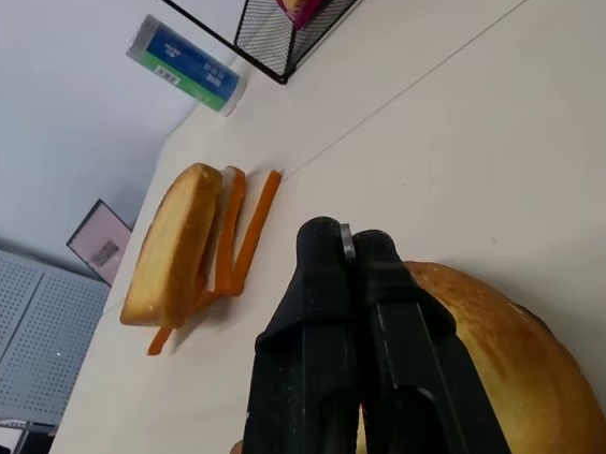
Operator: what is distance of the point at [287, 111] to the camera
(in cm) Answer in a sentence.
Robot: The photo places the point at [287, 111] at a depth of 40.2 cm.
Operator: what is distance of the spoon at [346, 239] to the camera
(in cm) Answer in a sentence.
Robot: The photo places the spoon at [346, 239] at a depth of 9.2 cm.
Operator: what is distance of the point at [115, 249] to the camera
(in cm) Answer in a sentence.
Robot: The photo places the point at [115, 249] at a depth of 109.7 cm.
